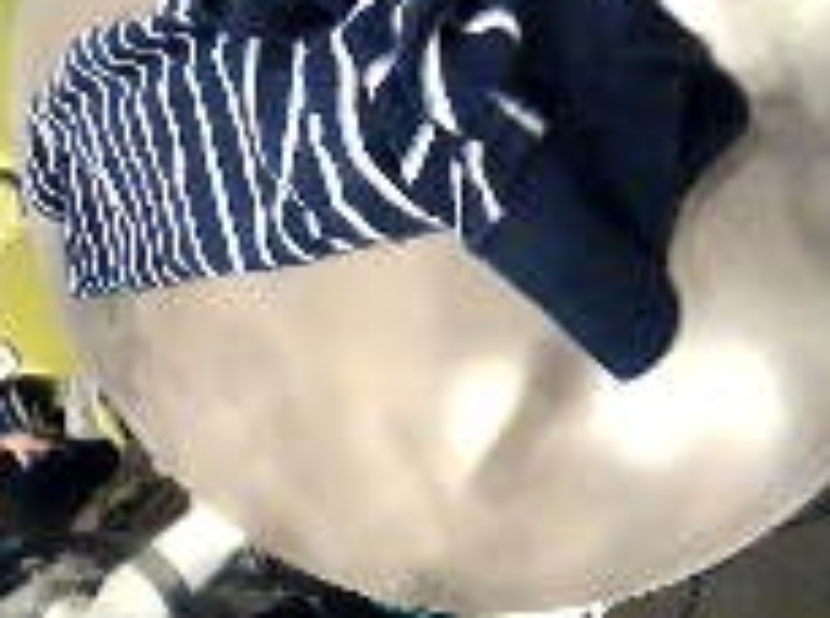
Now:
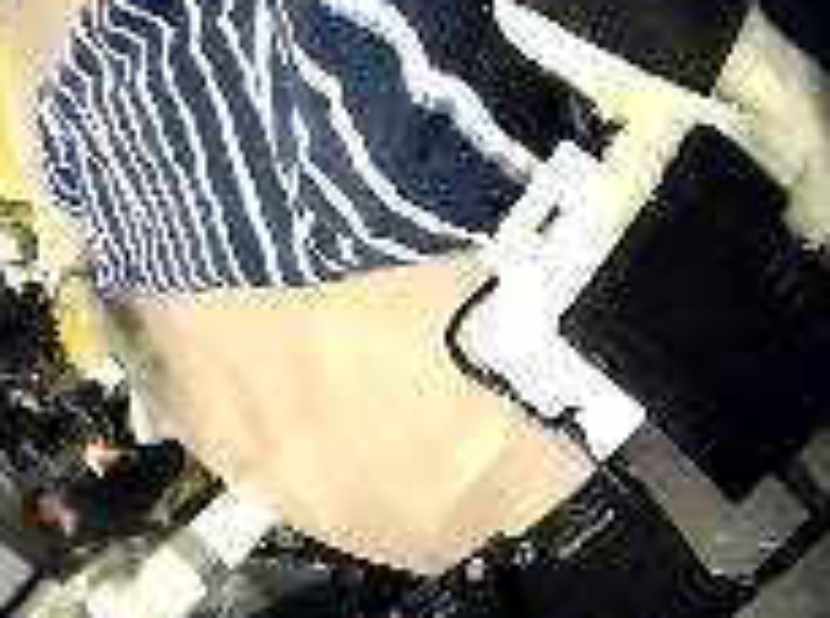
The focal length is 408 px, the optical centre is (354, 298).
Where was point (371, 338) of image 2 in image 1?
[452, 394]
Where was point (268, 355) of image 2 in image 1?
[313, 392]
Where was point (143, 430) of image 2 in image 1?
[76, 424]
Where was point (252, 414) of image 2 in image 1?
[267, 445]
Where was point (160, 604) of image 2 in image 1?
out of view
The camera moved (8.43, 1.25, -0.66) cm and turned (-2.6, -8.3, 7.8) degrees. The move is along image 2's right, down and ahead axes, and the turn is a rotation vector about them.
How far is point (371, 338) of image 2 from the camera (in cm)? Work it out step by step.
Match in image 1: (452, 394)
Lens distortion: small
With the camera's turn undone = (452, 394) rotated by (2.6, 8.3, -7.8) degrees = (527, 360)
Parallax in x = 527 - 371 = 156 px
Pixels from centre = 527 - 354 = 173 px
Depth = (focal length * move right - pixels from centre * move ahead) / parallax = (408 * 8.43 - 173 * (-0.66)) / 156 = (3439.44 - (-114.18)) / 156 = 3553.62 / 156 = 22.8 cm
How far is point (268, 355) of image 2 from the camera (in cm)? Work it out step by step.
Match in image 1: (313, 392)
Lens distortion: small
With the camera's turn undone = (313, 392) rotated by (2.6, 8.3, -7.8) degrees = (384, 373)
Parallax in x = 384 - 268 = 116 px
Pixels from centre = 384 - 354 = 30 px
Depth = (focal length * move right - pixels from centre * move ahead) / parallax = (408 * 8.43 - 30 * (-0.66)) / 116 = (3439.44 - (-19.8)) / 116 = 3459.24 / 116 = 29.8 cm
